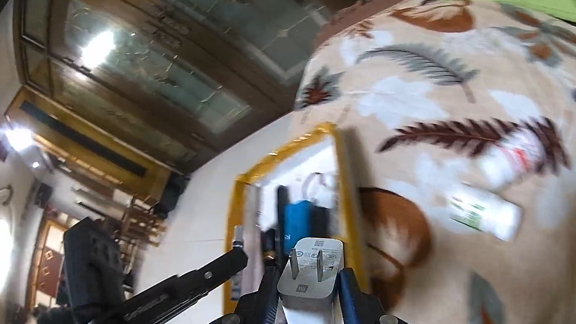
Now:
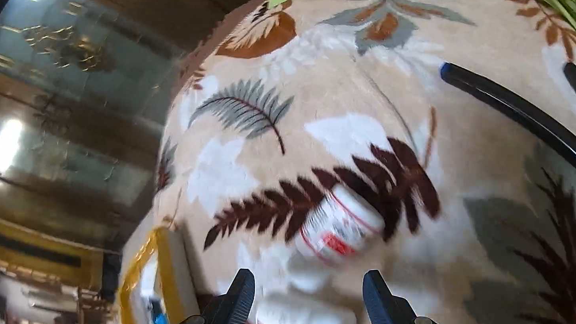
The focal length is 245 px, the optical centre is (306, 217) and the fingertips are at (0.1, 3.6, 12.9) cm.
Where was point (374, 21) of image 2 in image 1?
[535, 44]
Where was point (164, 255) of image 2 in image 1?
[338, 143]
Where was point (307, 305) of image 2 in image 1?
[493, 197]
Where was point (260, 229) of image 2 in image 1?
[446, 146]
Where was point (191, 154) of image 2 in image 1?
[365, 82]
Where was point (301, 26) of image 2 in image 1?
[479, 24]
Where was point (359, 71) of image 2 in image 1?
[527, 72]
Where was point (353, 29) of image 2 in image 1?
[520, 42]
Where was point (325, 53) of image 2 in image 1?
[503, 51]
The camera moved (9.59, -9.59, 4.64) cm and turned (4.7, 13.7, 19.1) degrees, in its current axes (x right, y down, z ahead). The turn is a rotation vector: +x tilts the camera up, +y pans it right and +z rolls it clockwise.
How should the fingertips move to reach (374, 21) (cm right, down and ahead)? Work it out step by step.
Same point in image 1: (535, 44)
Lens distortion: too large to triangulate
Estimated depth ≈ 15.9 cm
Right of the camera ≈ 6.0 cm
Down from the camera ≈ -17.4 cm
From the fingertips = (right, down, depth) - fingertips = (6.0, -17.4, 15.9) - (0.1, 3.6, 12.9) = (5.9, -21.0, 3.0) cm
Is that point where the fingertips would close? no
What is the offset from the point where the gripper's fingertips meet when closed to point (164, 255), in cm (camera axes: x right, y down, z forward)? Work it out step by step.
Same point in image 1: (338, 143)
Lens distortion: too large to triangulate
Estimated depth ≈ 22.3 cm
Right of the camera ≈ -14.9 cm
Down from the camera ≈ 3.9 cm
From the fingertips = (right, down, depth) - fingertips = (-14.9, 3.9, 22.3) - (0.1, 3.6, 12.9) = (-15.0, 0.3, 9.4) cm
Is that point where the fingertips would close? no
